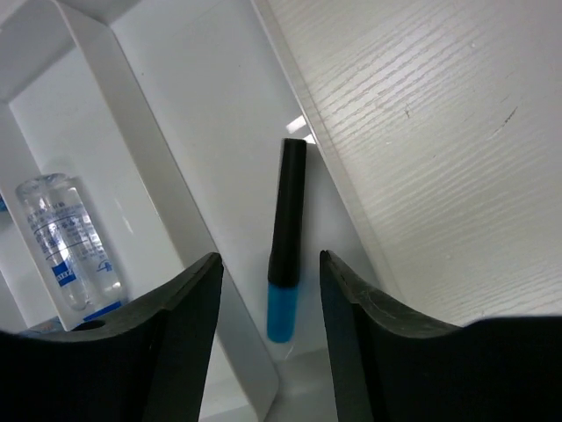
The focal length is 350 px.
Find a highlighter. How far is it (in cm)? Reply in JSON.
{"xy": [284, 272], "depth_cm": 17.6}
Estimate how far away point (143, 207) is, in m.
0.225
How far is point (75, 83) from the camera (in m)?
0.229
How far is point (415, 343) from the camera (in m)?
0.044
